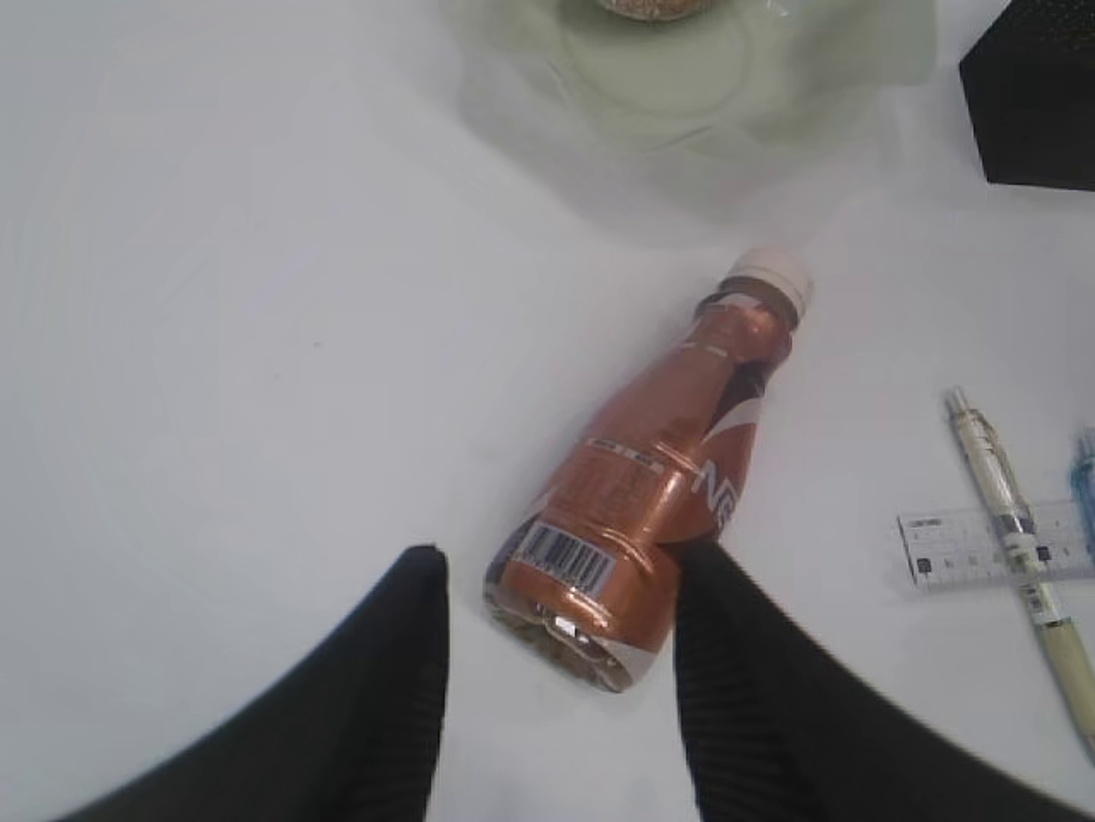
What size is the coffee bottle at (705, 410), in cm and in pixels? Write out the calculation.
Real size ≈ 16.1 cm
Opposite edges: (547, 649), (800, 268)
Apparent size = √((800 − 547)² + (649 − 268)²) = 457 px
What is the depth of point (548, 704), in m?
0.276
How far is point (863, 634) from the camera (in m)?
0.302
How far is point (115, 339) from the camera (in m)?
0.301
